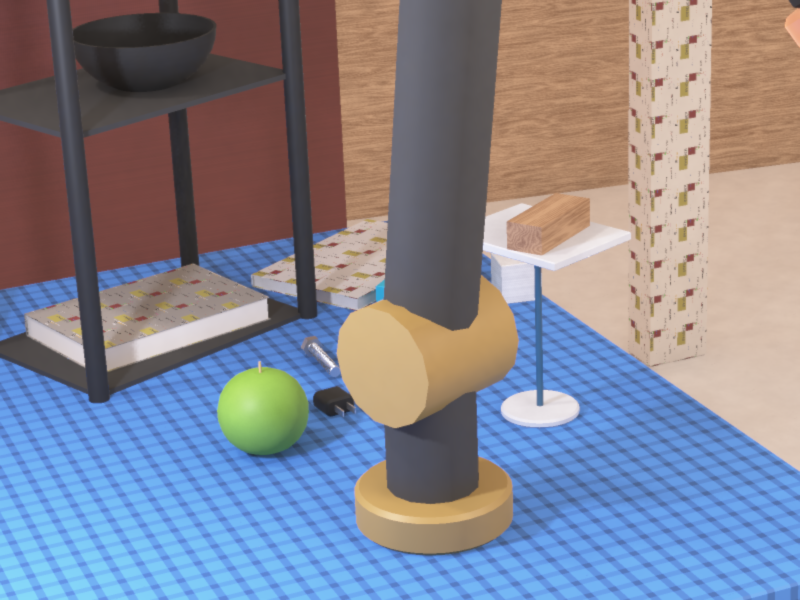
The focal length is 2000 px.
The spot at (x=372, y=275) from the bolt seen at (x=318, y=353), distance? around 0.22 m
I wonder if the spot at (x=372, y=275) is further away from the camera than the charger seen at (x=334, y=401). yes
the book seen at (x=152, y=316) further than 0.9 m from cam yes
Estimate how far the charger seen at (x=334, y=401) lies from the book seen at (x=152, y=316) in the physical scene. around 0.28 m
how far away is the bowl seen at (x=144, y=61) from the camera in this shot around 1.96 m
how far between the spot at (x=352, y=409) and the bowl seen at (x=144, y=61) around 0.40 m
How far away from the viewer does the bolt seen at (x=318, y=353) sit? around 2.02 m
